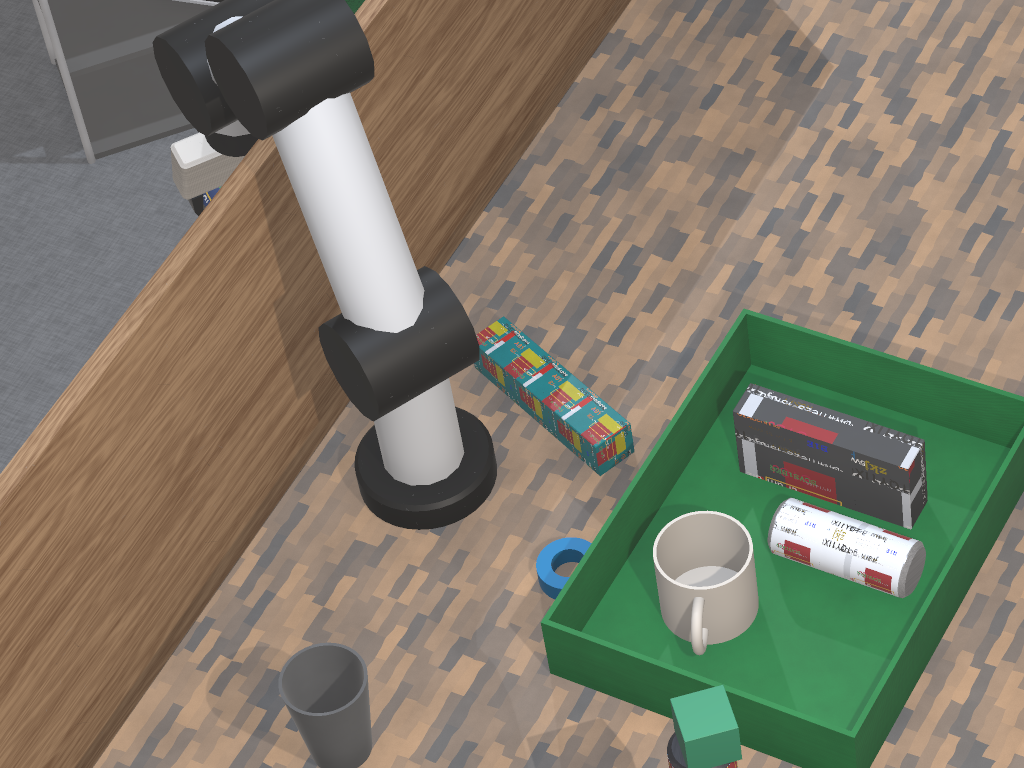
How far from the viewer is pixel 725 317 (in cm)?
319.4

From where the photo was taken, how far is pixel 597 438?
3.056m

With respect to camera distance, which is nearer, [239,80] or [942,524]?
[239,80]

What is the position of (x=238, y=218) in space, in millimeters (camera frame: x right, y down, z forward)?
(-243, -147, 2945)

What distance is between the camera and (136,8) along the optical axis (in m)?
4.746

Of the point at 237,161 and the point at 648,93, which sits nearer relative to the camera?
the point at 237,161

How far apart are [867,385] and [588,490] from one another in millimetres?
277

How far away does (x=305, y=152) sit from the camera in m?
2.822

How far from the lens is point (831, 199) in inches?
129.16

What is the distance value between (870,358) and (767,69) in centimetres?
47.8

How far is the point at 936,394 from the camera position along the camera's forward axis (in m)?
3.038

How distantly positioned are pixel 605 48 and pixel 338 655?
0.872 metres

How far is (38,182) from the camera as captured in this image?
188.34 inches

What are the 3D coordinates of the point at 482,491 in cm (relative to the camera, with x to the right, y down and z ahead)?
(-2.7, 9.9, 306.2)

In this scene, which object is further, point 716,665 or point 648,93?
point 648,93

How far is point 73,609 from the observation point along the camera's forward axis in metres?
2.883

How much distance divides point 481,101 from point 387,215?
473 mm
